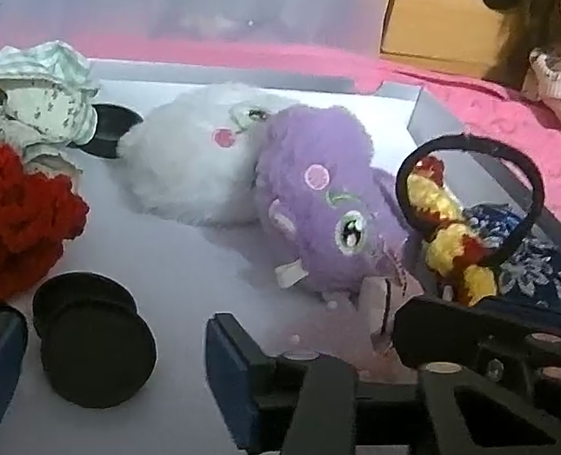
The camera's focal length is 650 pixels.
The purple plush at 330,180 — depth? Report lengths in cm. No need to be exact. Roughly 23 cm.
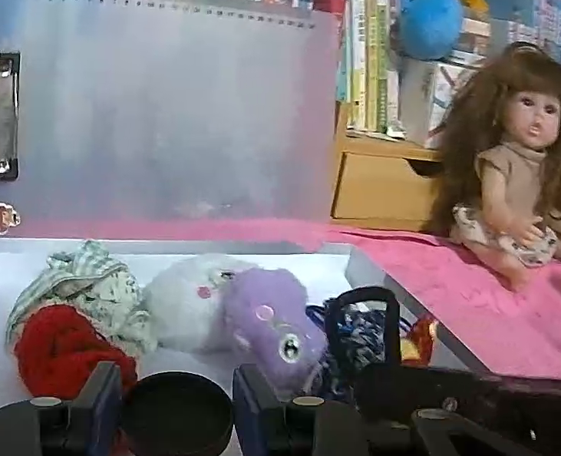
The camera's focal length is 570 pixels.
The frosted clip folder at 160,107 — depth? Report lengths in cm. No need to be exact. Roughly 46 cm.
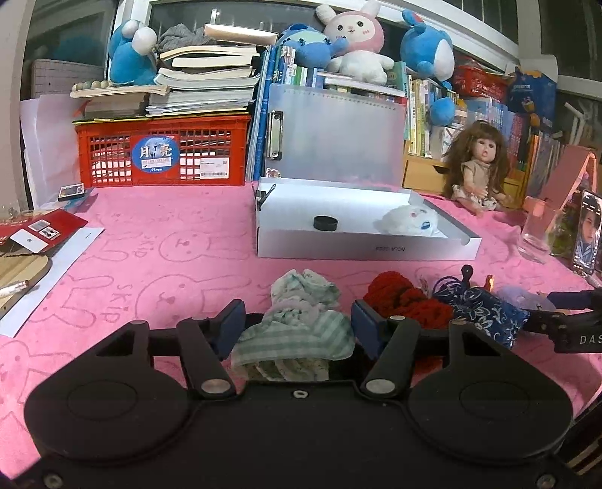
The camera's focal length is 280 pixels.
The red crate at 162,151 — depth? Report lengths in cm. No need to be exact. Roughly 49 cm.
